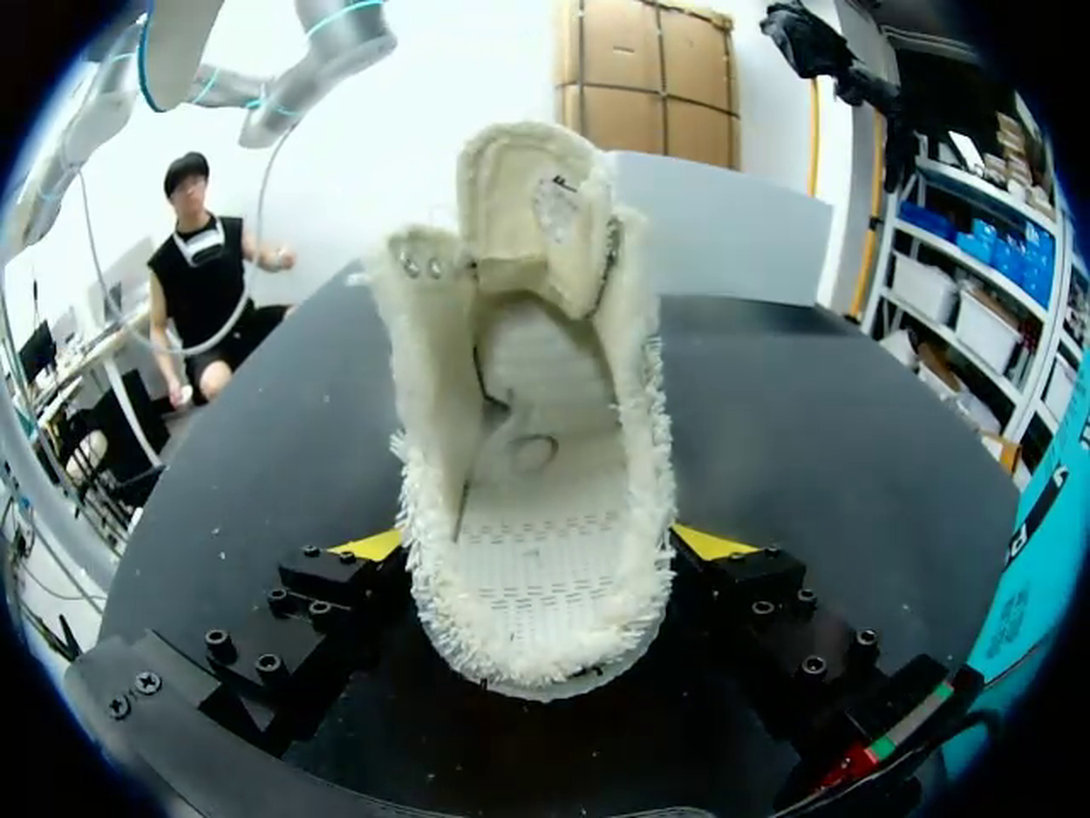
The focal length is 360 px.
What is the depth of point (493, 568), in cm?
9.4
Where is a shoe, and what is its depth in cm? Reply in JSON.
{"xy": [520, 316], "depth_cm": 16.0}
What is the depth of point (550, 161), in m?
0.13
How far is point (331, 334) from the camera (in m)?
0.29
